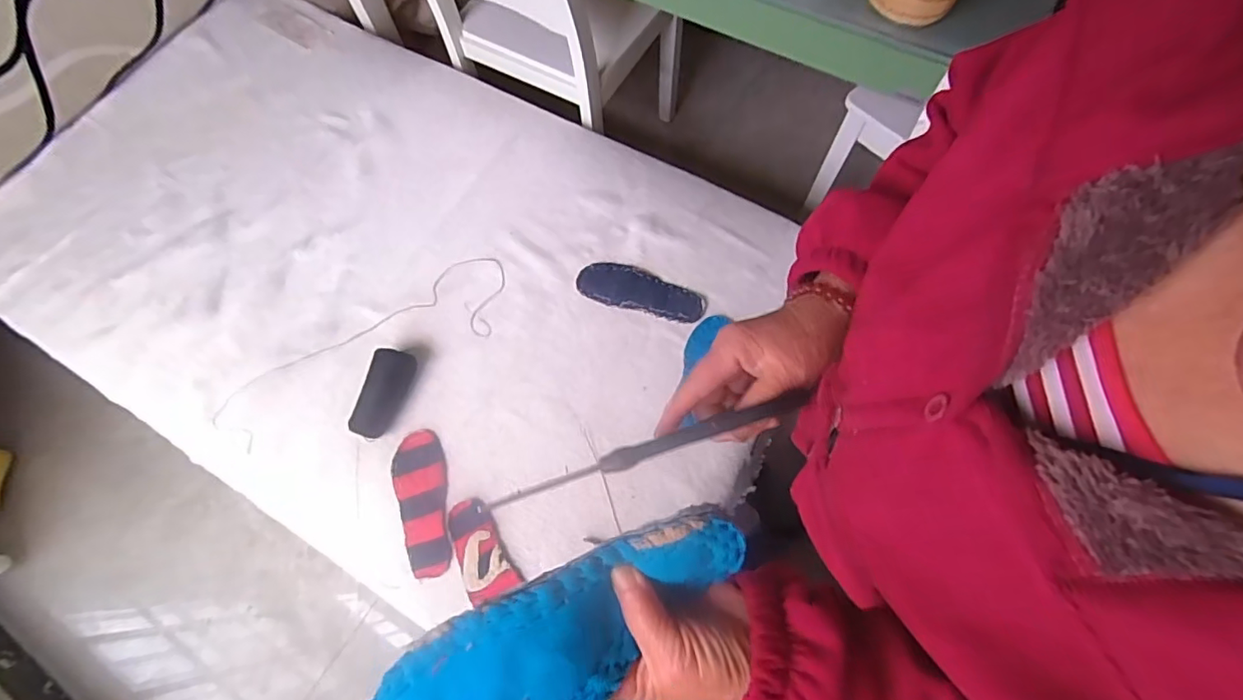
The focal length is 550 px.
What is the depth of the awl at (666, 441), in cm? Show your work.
Edges: (483, 507), (811, 393)
Actual span: about 20.9 cm
Apparent span = sqrt((811 - 483)^2 + (507 - 393)^2) = 347 px
Depth = focal length * actual span / apparent span = 550 * 20.9 / 347 = 33.1 cm
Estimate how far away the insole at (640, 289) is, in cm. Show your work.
Edges: (577, 275), (707, 306)
Actual span: about 23.5 cm
Apparent span = sqrt((707 - 577)^2 + (306 - 275)^2) = 134 px
Depth = focal length * actual span / apparent span = 550 * 23.5 / 134 = 96.5 cm
